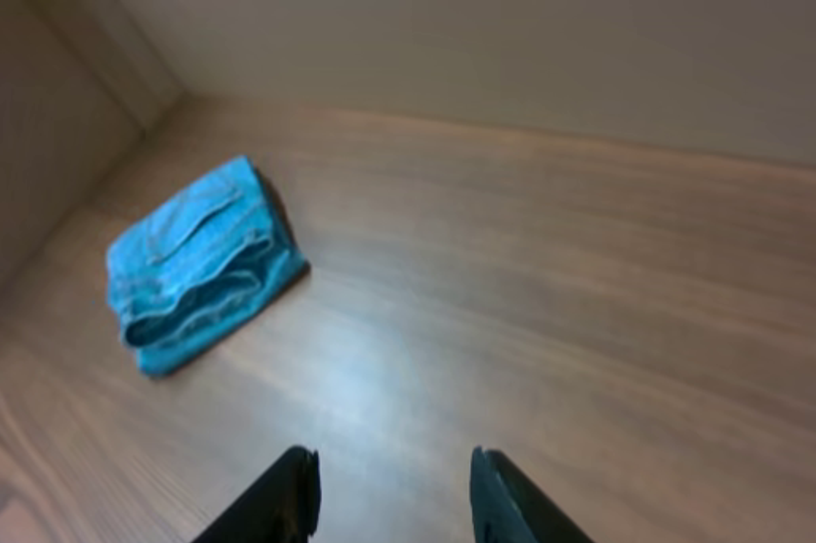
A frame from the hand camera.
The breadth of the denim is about 20.1 centimetres.
